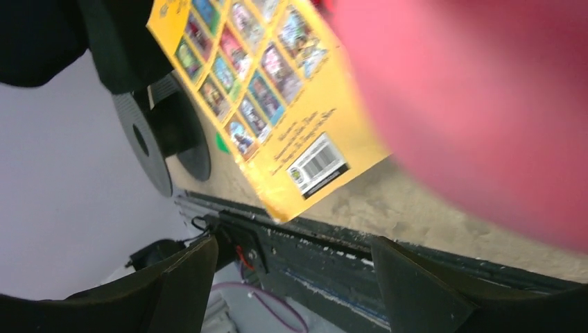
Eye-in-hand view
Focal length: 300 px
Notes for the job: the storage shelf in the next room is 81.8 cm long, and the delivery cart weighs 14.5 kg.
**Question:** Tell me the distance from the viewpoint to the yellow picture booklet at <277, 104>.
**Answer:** 7.1in

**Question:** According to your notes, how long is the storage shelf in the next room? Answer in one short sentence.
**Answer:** The storage shelf is 81.8 cm long.

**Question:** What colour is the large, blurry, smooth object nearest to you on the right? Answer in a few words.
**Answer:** Pinkish red

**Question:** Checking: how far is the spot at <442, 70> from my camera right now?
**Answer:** 5.1in

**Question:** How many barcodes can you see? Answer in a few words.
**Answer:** Just one

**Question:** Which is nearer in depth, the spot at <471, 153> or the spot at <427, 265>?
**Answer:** The spot at <427, 265>

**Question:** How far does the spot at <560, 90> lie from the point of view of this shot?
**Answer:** 4.6in

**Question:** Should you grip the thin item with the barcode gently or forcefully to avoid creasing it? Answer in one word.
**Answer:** Gently

